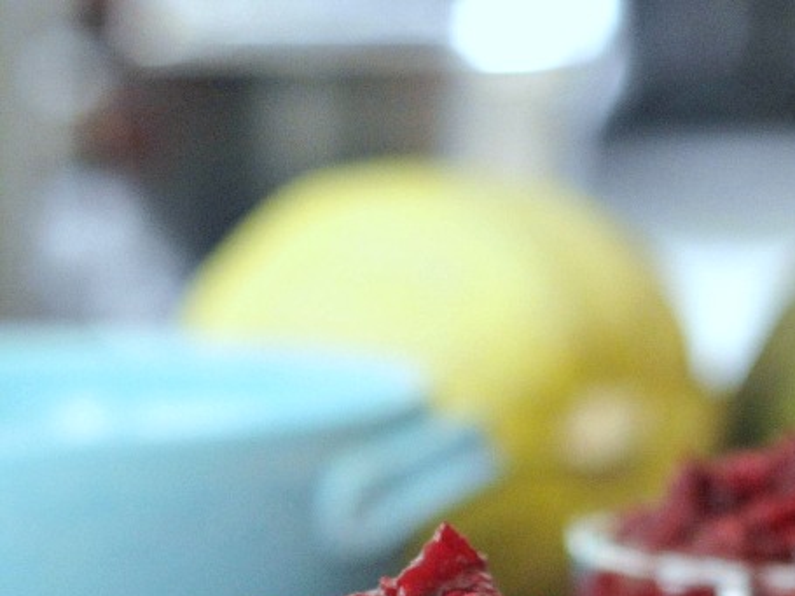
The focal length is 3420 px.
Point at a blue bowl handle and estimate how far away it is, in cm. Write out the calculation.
Position in the image: (399, 485)
Edge pixels: (315, 533), (484, 436)
Apparent size = √((484 − 315)² + (533 − 436)²) = 195 px
Physical size ≈ 4.2 cm
Distance = focal length × physical size / apparent size = 3420 × 4.2 / 195 = 73.7 cm
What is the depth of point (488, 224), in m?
0.956
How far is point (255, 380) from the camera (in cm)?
80.8
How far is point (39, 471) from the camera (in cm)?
69.6
